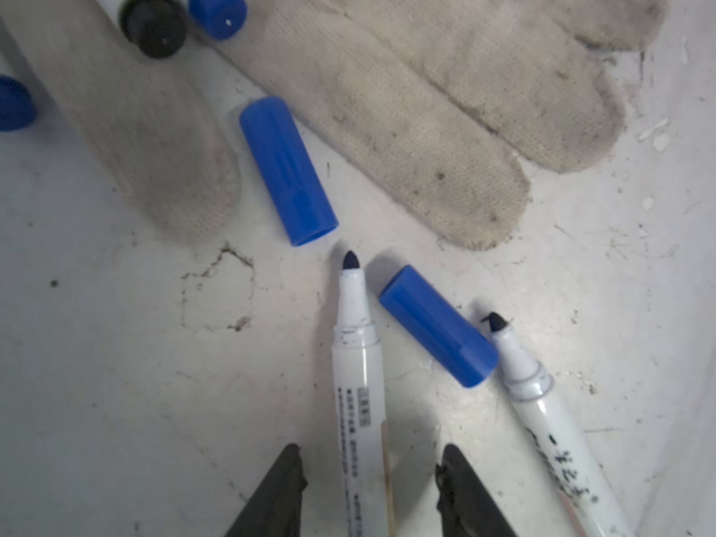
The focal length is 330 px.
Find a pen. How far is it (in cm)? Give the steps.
Position in the image: (355, 394)
Opposite edges: (336, 415), (386, 412)
Apparent size = sqrt((386 - 336)^2 + (415 - 412)^2) = 50 px
Real size: about 1.3 cm
Depth = focal length * real size / apparent size = 330 * 1.3 / 50 = 8.6 cm
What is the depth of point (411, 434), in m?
0.101
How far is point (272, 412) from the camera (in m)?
0.097
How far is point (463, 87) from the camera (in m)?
0.092
